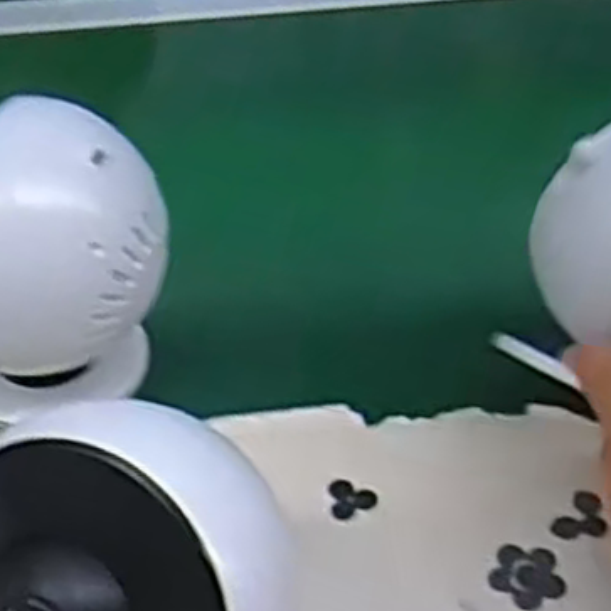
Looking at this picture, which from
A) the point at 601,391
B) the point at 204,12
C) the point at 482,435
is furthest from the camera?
the point at 204,12

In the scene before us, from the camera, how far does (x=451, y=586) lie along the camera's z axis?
1.432 feet

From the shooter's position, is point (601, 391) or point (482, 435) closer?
point (601, 391)

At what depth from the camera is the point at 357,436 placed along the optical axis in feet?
1.565

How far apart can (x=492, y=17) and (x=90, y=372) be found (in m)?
0.683

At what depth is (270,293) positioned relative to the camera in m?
1.193

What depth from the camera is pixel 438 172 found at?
3.664ft

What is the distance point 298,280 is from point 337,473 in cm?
72.4

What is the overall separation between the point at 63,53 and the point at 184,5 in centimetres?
23.0

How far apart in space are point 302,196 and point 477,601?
77.3cm

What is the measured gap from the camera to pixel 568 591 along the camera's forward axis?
17.04 inches

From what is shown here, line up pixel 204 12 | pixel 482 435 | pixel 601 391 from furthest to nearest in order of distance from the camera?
pixel 204 12 → pixel 482 435 → pixel 601 391

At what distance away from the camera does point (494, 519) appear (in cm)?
45.5

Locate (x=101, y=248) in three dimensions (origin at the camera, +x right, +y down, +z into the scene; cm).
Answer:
(-7.5, -2.1, 43.3)

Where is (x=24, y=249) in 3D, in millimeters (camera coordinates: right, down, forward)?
(-103, -20, 430)

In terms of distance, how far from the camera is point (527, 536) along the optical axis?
1.478ft

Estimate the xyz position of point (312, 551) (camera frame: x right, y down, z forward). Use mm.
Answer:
(2, 90, 441)

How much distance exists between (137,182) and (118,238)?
24mm

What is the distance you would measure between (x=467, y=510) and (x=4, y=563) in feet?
0.642

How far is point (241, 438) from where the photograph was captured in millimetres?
470

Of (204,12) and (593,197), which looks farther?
(204,12)

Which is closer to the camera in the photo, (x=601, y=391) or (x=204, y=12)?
(x=601, y=391)

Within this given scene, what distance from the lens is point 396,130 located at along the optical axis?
1.131 m
